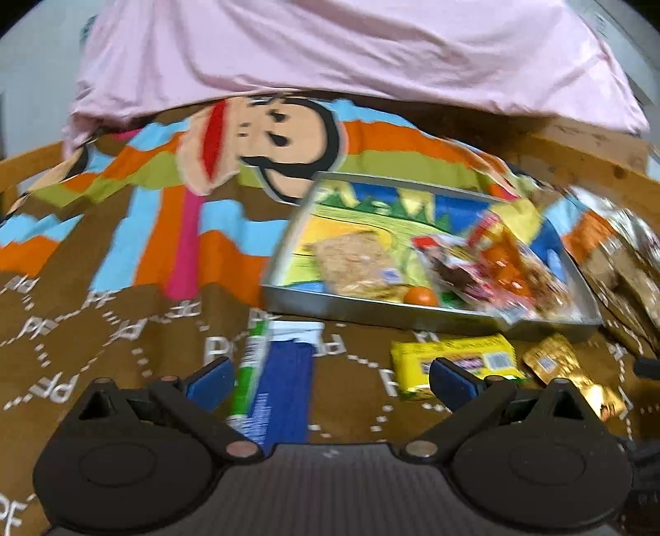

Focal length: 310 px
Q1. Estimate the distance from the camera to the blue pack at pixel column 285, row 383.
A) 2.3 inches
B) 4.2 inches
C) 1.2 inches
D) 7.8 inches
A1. D) 7.8 inches

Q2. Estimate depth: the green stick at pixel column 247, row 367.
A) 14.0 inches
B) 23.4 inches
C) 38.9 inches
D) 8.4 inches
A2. D) 8.4 inches

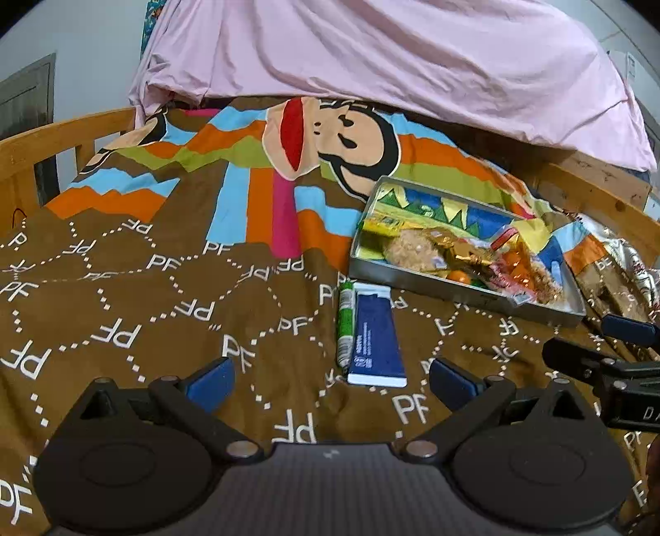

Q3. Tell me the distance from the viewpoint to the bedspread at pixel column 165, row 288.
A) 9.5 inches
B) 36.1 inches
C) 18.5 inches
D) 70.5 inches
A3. A) 9.5 inches

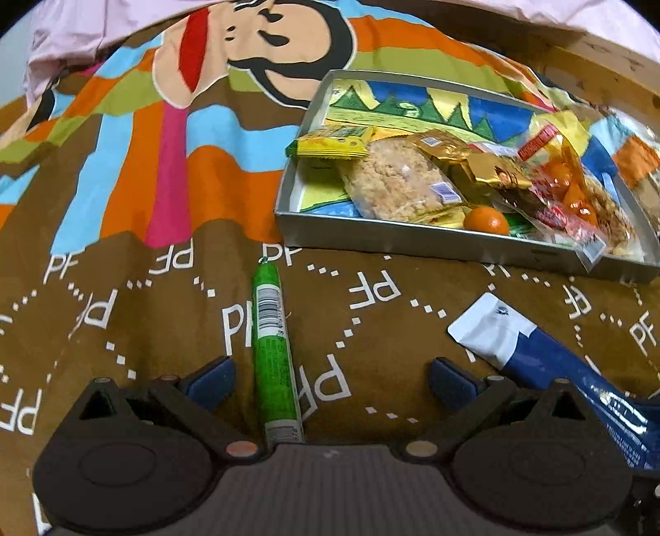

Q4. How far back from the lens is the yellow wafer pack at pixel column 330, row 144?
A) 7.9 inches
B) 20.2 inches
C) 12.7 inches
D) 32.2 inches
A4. A) 7.9 inches

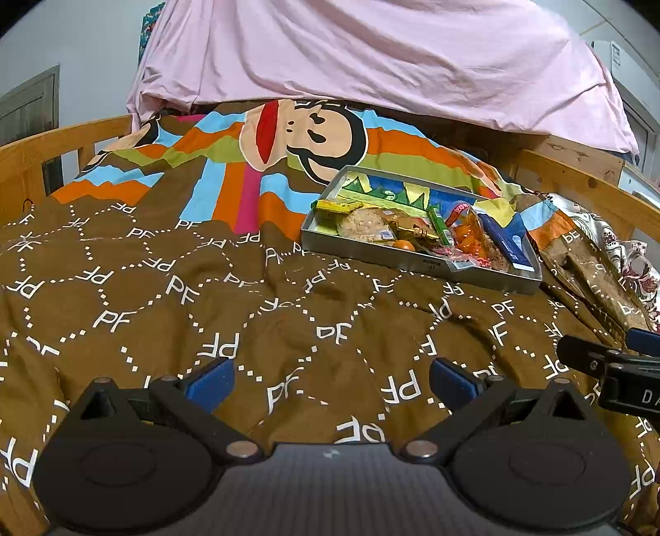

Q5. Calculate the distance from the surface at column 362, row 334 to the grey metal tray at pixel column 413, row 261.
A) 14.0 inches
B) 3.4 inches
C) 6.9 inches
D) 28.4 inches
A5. C) 6.9 inches

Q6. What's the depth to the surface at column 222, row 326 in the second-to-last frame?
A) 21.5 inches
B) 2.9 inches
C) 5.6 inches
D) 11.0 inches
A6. C) 5.6 inches

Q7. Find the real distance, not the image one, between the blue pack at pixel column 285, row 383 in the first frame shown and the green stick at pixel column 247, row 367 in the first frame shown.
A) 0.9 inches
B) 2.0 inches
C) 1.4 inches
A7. C) 1.4 inches

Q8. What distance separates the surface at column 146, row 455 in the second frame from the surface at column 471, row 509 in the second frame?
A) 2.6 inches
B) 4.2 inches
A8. A) 2.6 inches

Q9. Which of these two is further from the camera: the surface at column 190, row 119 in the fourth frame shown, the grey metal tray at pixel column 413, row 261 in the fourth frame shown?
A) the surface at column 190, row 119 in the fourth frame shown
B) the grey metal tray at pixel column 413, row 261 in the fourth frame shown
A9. A) the surface at column 190, row 119 in the fourth frame shown

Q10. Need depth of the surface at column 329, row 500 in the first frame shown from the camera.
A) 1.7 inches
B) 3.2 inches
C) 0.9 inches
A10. A) 1.7 inches

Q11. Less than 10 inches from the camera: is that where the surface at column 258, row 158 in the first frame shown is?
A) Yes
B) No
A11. B) No

